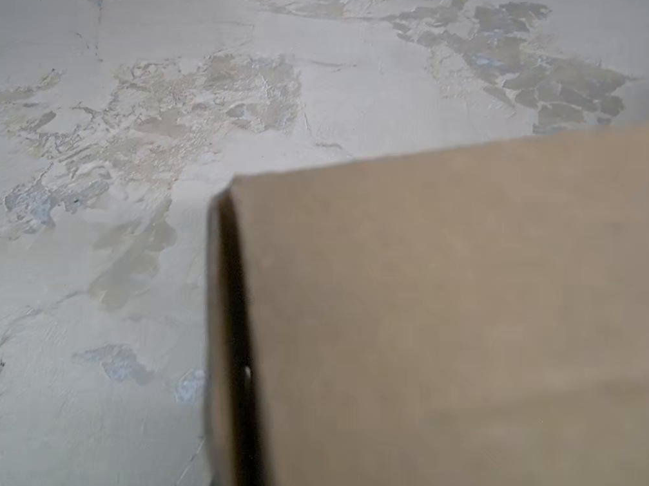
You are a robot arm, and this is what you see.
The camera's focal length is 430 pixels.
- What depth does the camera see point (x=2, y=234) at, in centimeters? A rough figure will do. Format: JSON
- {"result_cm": 23}
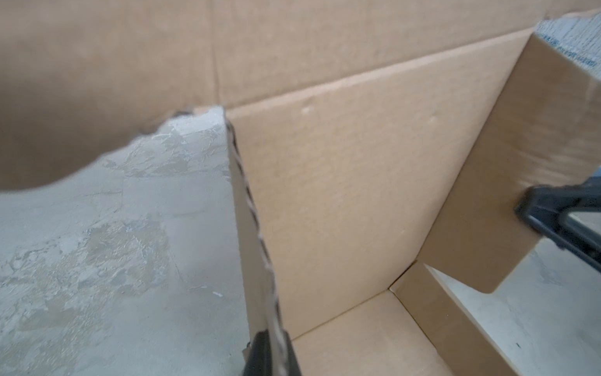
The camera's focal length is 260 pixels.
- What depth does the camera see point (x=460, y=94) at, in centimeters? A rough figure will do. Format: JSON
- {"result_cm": 12}
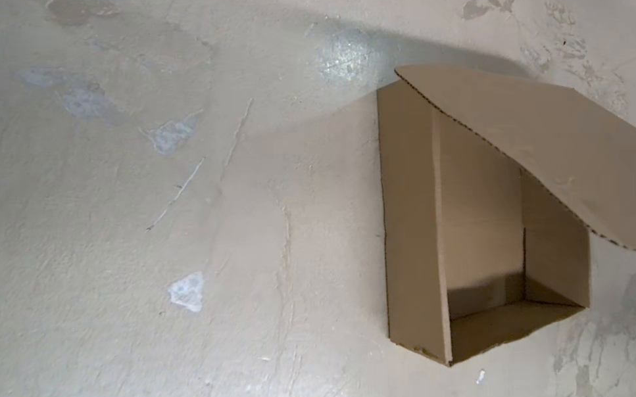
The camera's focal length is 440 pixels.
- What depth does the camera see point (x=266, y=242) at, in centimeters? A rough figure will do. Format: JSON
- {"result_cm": 24}
